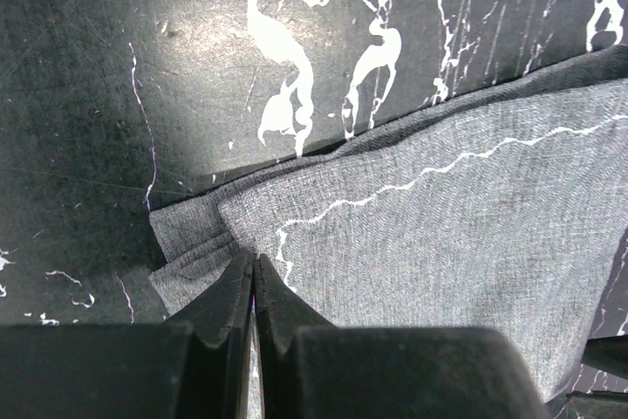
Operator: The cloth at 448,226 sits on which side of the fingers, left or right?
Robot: right
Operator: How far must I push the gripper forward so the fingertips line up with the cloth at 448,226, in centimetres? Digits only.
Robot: 3.5
